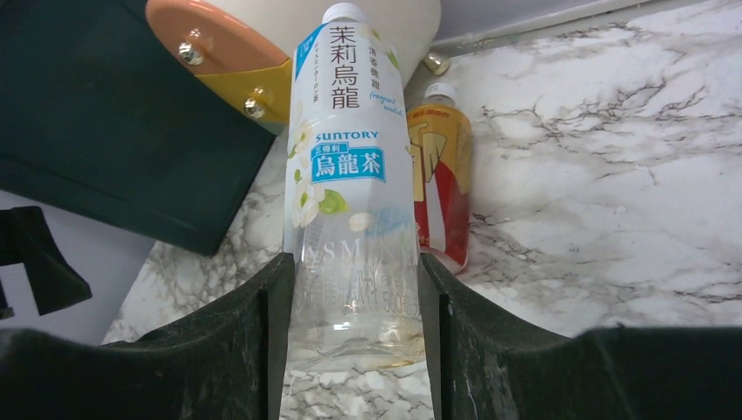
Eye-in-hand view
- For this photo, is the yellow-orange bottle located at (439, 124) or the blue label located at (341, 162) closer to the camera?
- the blue label
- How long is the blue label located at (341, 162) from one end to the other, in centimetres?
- 3.0 centimetres
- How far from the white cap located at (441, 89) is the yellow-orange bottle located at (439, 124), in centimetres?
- 9.5 centimetres
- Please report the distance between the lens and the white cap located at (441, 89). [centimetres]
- 40.0 centimetres
